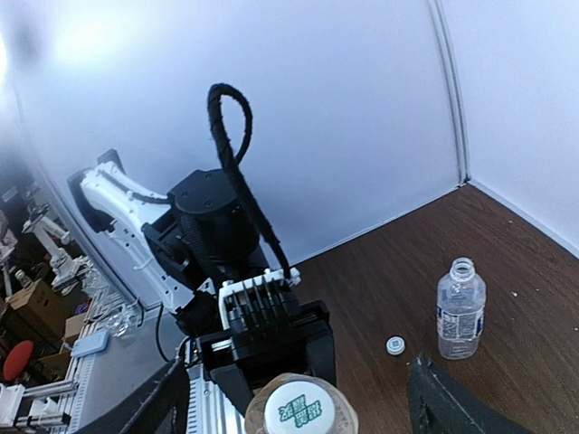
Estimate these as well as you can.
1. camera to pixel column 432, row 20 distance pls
59 centimetres
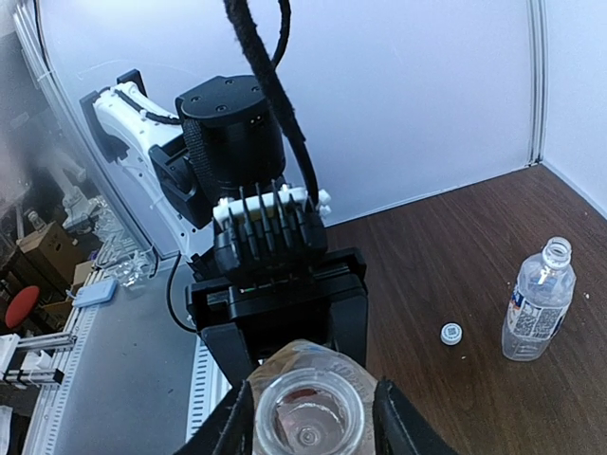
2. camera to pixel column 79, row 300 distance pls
70 centimetres
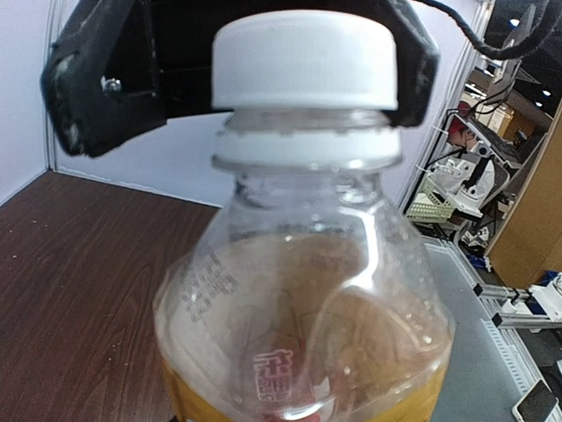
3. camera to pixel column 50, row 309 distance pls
35 centimetres
